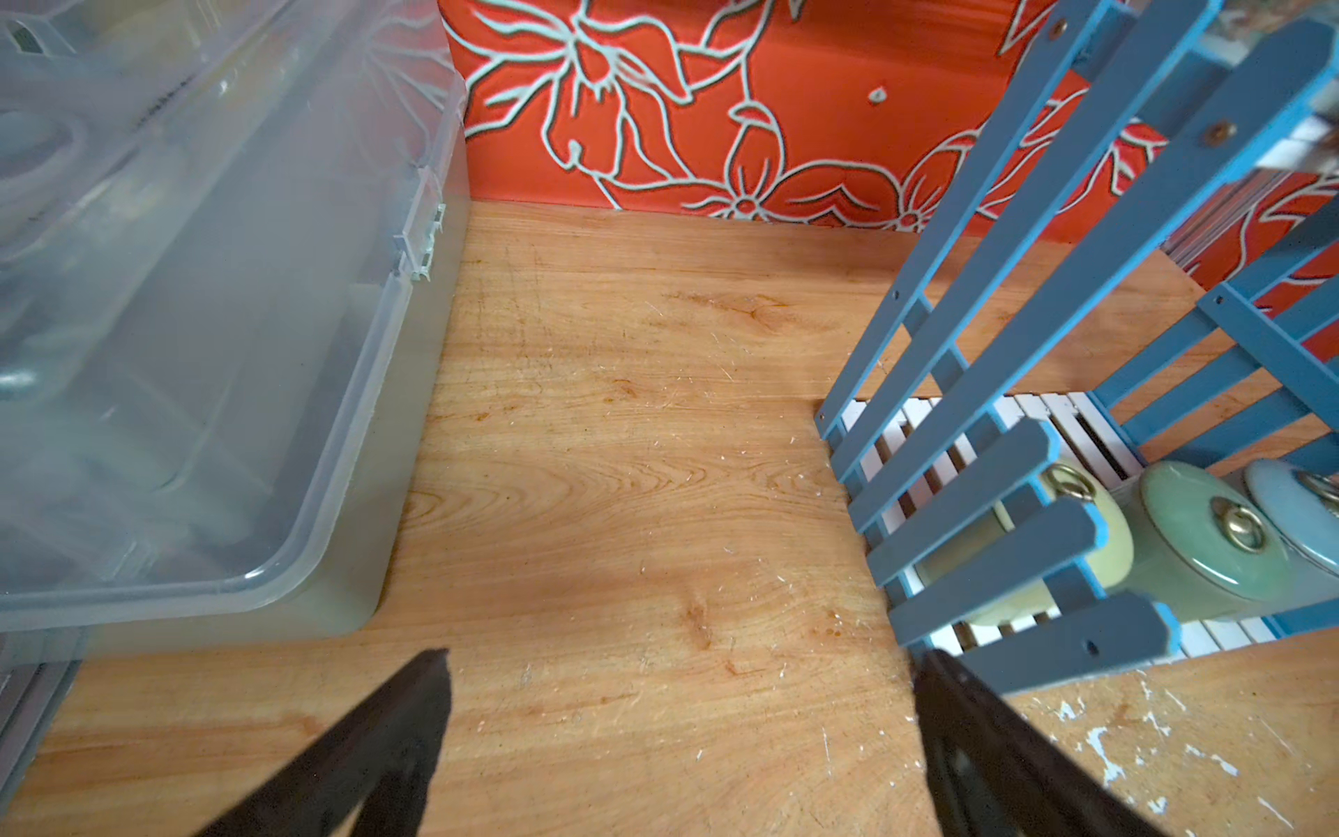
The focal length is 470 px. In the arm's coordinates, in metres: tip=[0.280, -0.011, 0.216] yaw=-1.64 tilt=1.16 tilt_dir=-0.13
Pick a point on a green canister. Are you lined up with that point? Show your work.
Green canister: pixel (1211, 556)
Going straight down, the gripper lands at: (619, 757)
Gap right in the image ~ 0.303 m
Gap up in the image ~ 0.078 m
Image right, in the arm's axes = (cos(yaw), sin(yaw)) = (cos(-1.64), sin(-1.64)) = (-0.069, -0.998)
Image up, in the arm's axes = (-sin(yaw), cos(yaw)) = (0.998, -0.069)
Move = gap right * image right + gap up * image up = 0.303 * (-0.069, -0.998) + 0.078 * (0.998, -0.069) = (0.057, -0.308) m
Target = tip + move = (0.280, -0.011) + (0.057, -0.308) = (0.337, -0.319) m
Distance to move = sqrt(0.057**2 + (-0.308)**2) = 0.313 m
Lined up (within 0.02 m)? 0.313 >= 0.02, so no
